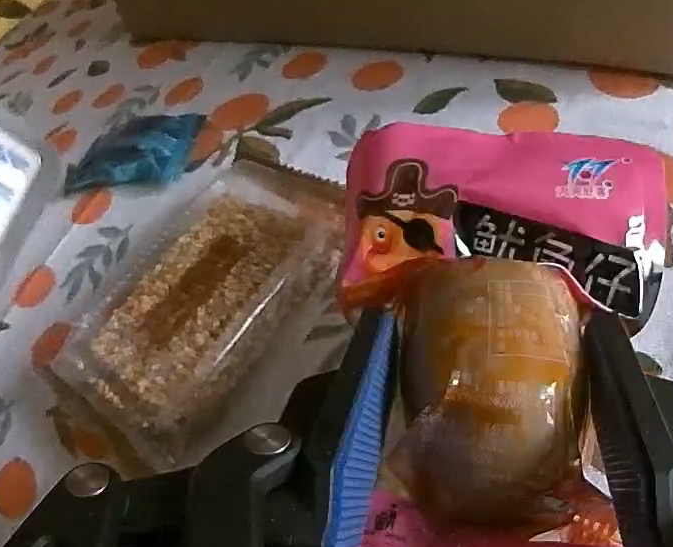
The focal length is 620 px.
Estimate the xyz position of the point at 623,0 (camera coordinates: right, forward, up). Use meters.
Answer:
(0.093, 0.172, 0.090)

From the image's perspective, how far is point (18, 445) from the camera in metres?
0.177

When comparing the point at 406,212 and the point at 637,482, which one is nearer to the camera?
the point at 637,482

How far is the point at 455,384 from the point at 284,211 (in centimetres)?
9.3

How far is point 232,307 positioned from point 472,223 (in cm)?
6.9

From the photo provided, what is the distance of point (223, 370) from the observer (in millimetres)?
156

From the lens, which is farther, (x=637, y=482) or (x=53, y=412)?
(x=53, y=412)

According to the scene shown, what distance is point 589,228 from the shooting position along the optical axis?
0.396ft

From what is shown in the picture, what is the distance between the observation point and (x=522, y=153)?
131mm

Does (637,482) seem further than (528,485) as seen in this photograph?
No

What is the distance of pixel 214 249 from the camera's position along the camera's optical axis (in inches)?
6.93

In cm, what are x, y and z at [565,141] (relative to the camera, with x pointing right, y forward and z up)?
(5.2, 13.1, 3.0)

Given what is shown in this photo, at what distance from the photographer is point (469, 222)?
129mm

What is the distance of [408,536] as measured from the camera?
102 mm

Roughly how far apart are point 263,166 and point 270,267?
4.3 cm

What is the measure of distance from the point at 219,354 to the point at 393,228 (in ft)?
0.184

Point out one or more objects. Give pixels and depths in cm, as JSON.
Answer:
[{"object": "small blue packet", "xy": [136, 149], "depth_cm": 23.4}, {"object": "brown vacuum-packed snack", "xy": [496, 404], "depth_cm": 9.5}, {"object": "pink packet", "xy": [516, 184], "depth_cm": 12.7}]

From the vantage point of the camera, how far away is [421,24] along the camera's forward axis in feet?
0.738
